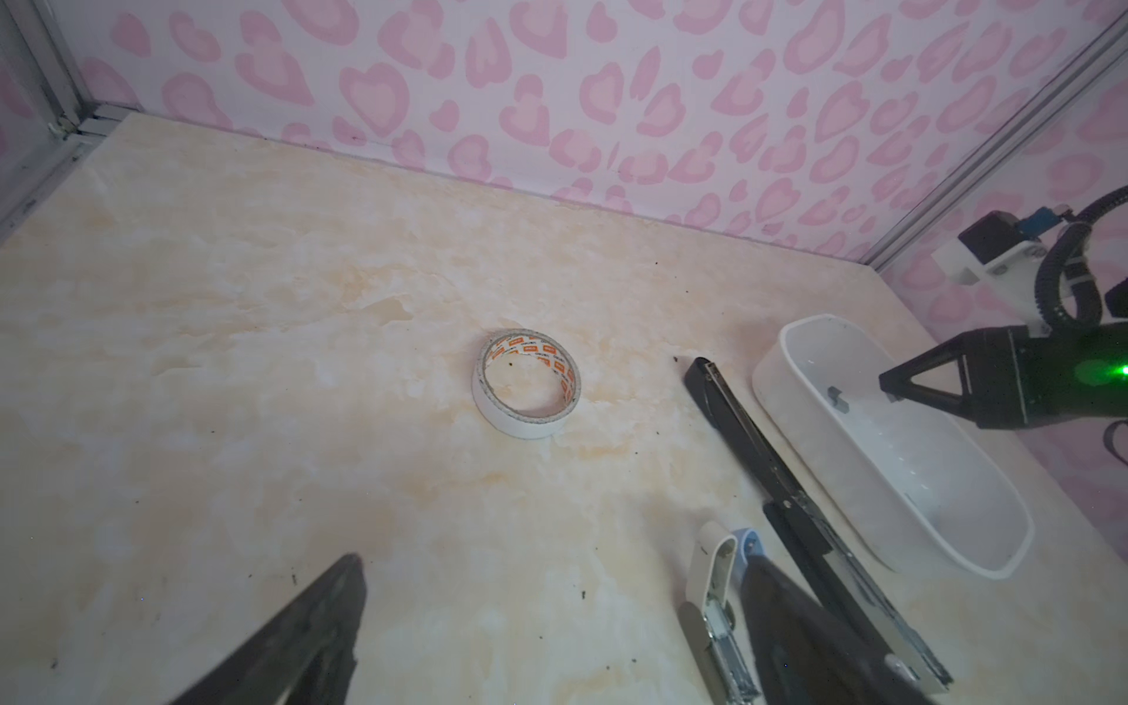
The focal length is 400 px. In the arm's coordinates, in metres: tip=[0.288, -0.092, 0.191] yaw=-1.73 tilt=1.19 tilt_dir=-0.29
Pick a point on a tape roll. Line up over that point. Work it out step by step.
Tape roll: at (519, 341)
Spot straight below the gripper: (447, 660)
Offset right in the image ≈ 0.028 m
Offset up in the image ≈ 0.218 m
Image right, in the arm's axes = (cos(yaw), sin(yaw)) = (cos(-1.73), sin(-1.73)) = (-0.159, -0.987)
Image up, in the arm's axes = (-sin(yaw), cos(yaw)) = (0.987, -0.159)
Move = offset right × image right + offset up × image up = 0.028 × (-0.159, -0.987) + 0.218 × (0.987, -0.159) = (0.211, -0.062) m
New position = tip + move = (0.288, -0.092) + (0.211, -0.062) = (0.499, -0.154) m
Distance to move = √(0.211² + (-0.062)²) = 0.220 m
Lined up before the move (within 0.02 m)? 0.220 ≥ 0.02, so no
